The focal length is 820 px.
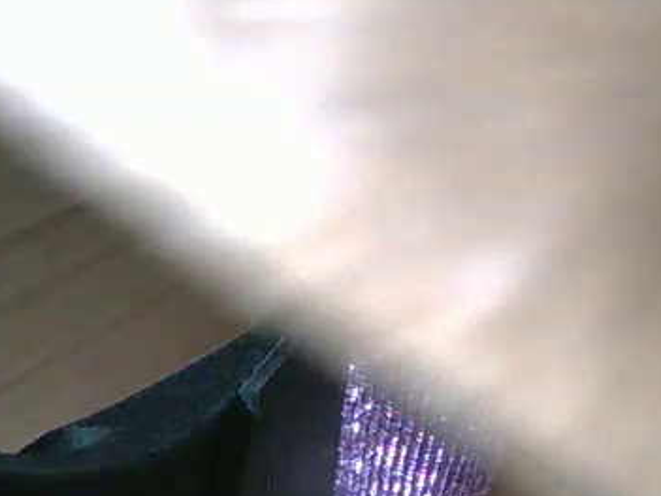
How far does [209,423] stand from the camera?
0.084 metres

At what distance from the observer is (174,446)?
0.247ft

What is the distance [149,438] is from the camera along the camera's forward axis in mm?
80

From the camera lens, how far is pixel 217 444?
0.078 meters
